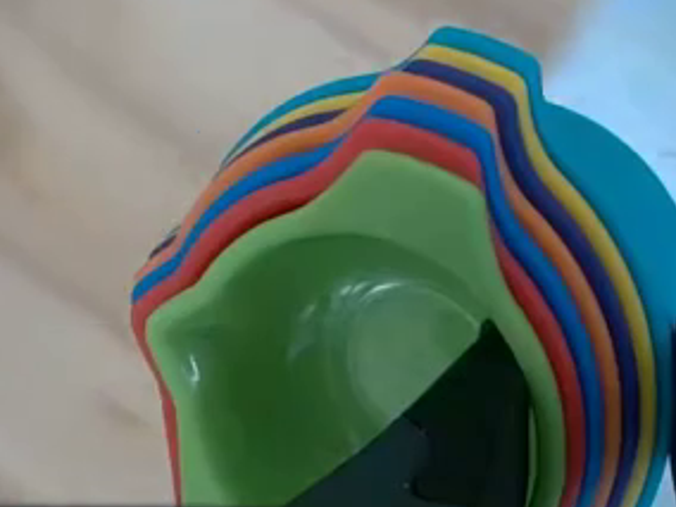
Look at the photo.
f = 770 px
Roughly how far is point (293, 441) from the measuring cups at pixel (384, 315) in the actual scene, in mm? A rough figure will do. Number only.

23

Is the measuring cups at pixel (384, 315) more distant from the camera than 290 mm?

no

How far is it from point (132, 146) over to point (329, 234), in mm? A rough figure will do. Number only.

216

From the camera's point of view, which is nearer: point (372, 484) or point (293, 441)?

point (372, 484)

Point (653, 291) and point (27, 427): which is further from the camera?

point (27, 427)

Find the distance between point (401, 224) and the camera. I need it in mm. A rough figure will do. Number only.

92

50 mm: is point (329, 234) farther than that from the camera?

yes

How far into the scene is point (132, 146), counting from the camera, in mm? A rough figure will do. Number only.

303

